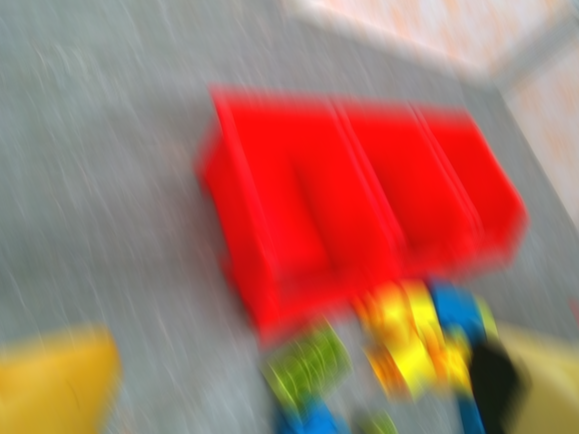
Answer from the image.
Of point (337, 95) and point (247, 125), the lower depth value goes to point (247, 125).
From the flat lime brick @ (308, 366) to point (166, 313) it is 12 cm.
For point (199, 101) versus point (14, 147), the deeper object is point (199, 101).
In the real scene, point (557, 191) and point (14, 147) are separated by 89 cm, point to point.
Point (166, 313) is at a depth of 26 cm.
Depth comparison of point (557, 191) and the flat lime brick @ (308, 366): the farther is point (557, 191).
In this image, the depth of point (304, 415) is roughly 25 cm.
